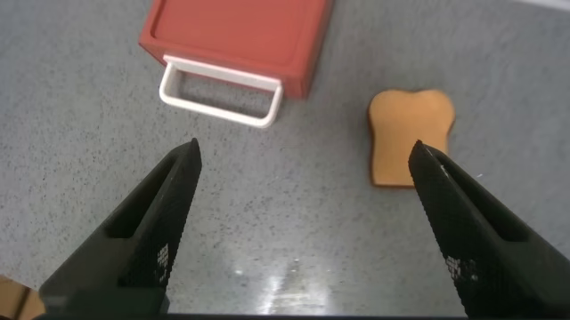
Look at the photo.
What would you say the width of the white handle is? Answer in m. 0.056 m
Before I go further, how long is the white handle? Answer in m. 0.149 m
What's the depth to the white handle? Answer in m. 0.332 m
